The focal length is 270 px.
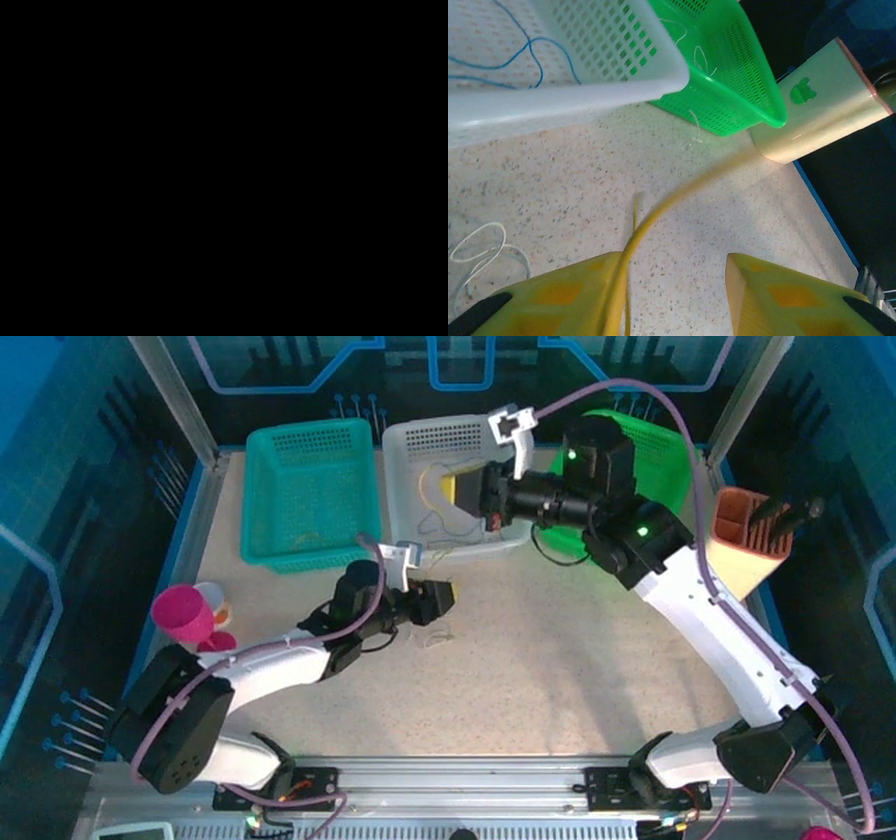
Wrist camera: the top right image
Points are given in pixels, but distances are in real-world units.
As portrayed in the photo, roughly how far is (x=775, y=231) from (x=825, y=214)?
0.26 meters

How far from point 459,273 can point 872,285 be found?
0.72 metres

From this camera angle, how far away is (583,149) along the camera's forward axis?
0.881 ft

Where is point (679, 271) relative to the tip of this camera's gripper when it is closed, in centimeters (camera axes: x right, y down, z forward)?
(0.6, 7.1, 18.0)

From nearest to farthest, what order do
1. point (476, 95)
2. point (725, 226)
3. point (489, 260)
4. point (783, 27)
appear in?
point (476, 95) → point (489, 260) → point (725, 226) → point (783, 27)

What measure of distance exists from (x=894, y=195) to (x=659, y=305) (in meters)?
0.57

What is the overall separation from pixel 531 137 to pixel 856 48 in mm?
642

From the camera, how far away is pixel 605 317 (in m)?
0.07

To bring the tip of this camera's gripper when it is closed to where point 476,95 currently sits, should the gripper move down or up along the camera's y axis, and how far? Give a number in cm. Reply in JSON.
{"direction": "up", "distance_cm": 6.6}

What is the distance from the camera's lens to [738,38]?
540mm

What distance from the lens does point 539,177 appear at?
226 mm

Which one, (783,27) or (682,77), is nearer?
(682,77)

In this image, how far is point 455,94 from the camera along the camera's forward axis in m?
0.11

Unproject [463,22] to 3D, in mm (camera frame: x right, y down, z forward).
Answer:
(-185, -128, 239)

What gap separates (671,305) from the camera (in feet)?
0.82

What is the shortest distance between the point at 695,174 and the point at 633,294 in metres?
0.18

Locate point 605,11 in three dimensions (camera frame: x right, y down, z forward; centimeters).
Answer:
(-6.8, -15.9, 27.5)

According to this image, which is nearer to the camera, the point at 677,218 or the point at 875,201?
the point at 677,218

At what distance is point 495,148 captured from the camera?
21.4 centimetres

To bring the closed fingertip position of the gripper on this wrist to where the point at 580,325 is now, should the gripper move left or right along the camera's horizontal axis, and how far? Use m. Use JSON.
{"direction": "left", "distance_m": 0.019}

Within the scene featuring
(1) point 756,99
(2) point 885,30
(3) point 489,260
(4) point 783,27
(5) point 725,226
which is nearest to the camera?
(3) point 489,260

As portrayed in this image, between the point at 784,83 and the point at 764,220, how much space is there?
259 mm

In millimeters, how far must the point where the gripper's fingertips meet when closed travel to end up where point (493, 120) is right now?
101

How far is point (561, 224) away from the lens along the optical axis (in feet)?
0.72

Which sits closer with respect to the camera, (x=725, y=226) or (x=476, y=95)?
(x=476, y=95)

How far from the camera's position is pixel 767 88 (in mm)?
452

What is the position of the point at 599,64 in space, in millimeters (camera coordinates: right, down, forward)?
(-77, -110, 287)
